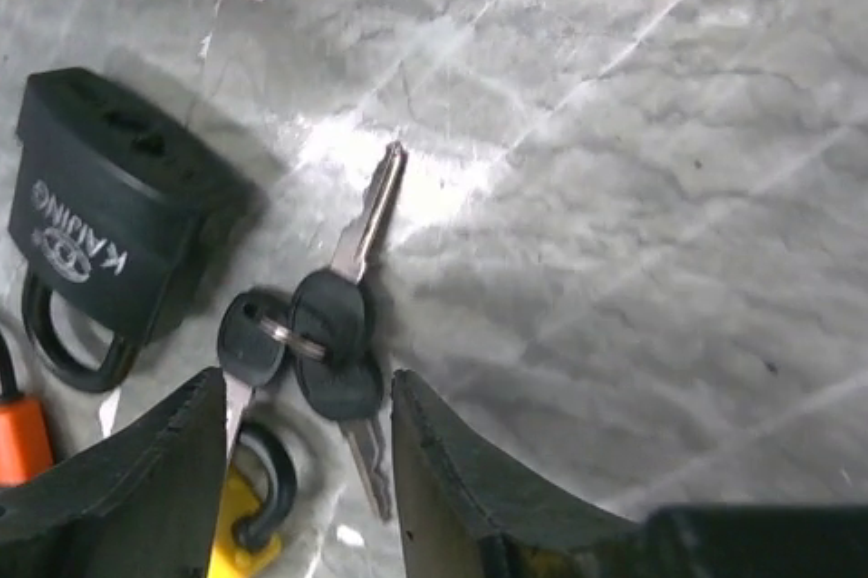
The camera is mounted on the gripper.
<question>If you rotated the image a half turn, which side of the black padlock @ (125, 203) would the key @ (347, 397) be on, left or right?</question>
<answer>Left.</answer>
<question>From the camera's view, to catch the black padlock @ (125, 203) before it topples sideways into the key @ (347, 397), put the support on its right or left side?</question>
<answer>Right.</answer>
